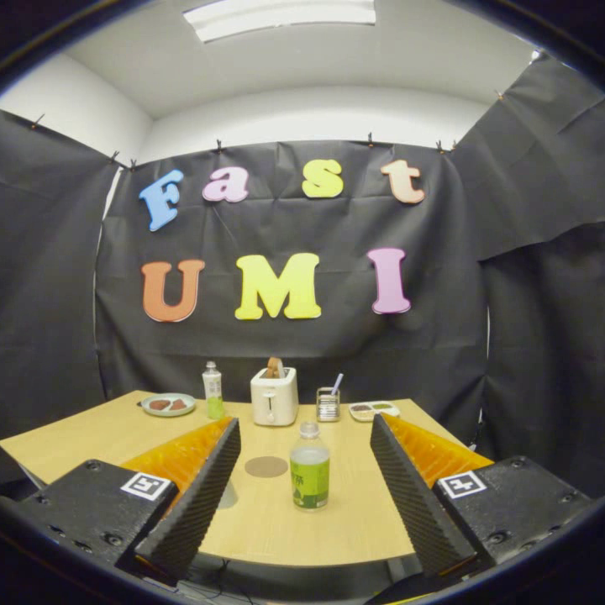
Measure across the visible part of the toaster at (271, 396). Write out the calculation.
Real span ≈ 13.4 cm
Edge pixels: (251, 397), (298, 396)
Apparent span = √((298 - 251)² + (397 - 396)²) = 47 px
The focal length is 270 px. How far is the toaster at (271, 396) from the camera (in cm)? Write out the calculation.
Depth = focal length × real span / apparent span = 270 × 13.4 / 47 = 77.0 cm
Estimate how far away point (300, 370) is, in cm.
102.6
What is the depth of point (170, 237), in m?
1.08
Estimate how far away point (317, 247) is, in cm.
107.6
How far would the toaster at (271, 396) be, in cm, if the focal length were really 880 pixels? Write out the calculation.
Depth = focal length × real span / apparent span = 880 × 13.4 / 47 = 250.9 cm
